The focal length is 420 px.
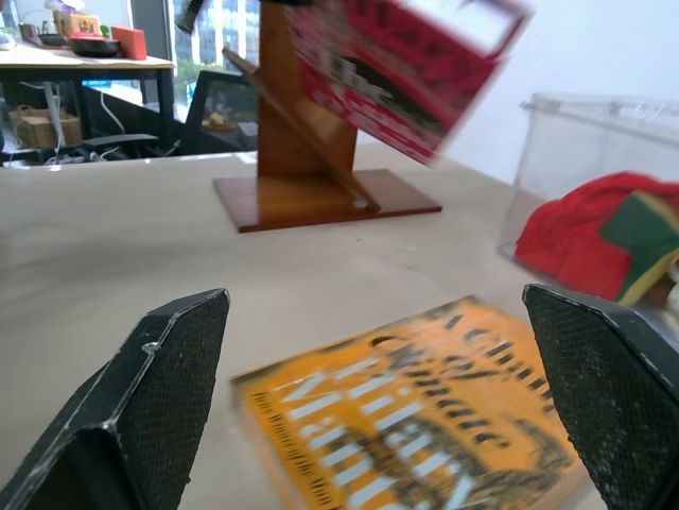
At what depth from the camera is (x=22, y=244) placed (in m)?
0.425

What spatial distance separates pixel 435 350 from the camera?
30.5 cm

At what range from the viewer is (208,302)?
0.305ft

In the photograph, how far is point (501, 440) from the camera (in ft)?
0.791

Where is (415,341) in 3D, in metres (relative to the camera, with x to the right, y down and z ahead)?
(0.060, 0.064, 0.313)

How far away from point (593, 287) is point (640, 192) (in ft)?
0.314

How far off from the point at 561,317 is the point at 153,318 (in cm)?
8.1

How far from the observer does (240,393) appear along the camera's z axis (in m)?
0.259

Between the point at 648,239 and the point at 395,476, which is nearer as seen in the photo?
the point at 395,476

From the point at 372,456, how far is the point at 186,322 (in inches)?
7.19

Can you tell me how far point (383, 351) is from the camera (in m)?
0.301

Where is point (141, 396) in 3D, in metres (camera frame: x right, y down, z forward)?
(-0.029, 0.021, 0.062)

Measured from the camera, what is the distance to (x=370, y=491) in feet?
0.686

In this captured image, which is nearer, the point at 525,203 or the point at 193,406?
the point at 193,406

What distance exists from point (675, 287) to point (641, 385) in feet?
1.236

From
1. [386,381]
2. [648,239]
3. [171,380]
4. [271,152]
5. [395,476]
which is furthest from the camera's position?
[271,152]

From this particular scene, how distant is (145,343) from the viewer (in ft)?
0.227

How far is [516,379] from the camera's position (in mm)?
285

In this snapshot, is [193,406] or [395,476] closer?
[193,406]

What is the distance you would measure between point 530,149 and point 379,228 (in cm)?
19.4

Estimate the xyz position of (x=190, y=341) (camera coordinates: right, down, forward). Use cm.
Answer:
(-2.8, 1.6, 8.0)

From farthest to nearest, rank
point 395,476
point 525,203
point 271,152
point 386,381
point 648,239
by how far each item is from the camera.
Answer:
point 271,152 → point 525,203 → point 648,239 → point 386,381 → point 395,476

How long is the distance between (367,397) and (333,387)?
23 millimetres
